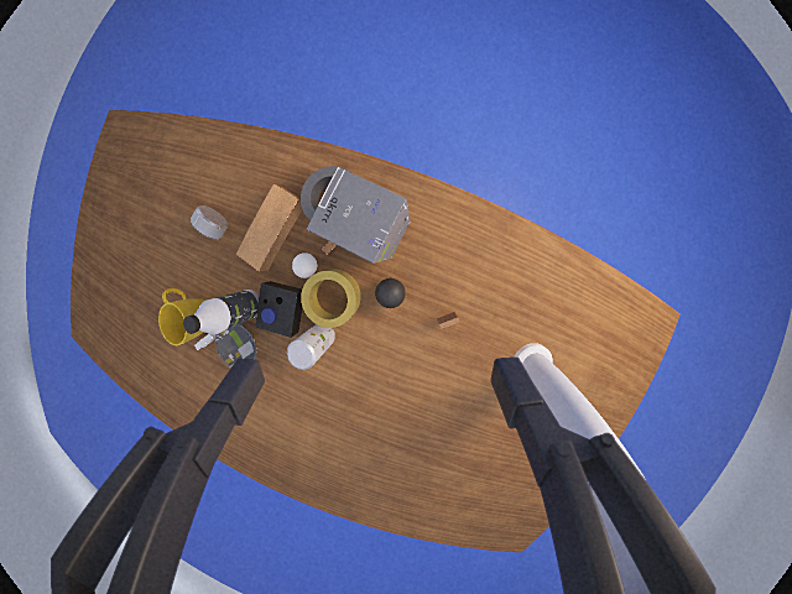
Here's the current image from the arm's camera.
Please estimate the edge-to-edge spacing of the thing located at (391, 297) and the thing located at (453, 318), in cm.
about 7.6 centimeters
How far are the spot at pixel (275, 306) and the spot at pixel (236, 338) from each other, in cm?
about 16.1 centimeters
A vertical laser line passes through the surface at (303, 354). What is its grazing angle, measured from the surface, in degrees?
about 89 degrees
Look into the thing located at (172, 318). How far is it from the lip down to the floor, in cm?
about 10.8 centimeters
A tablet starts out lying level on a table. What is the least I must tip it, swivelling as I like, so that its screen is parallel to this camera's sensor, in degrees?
about 9 degrees
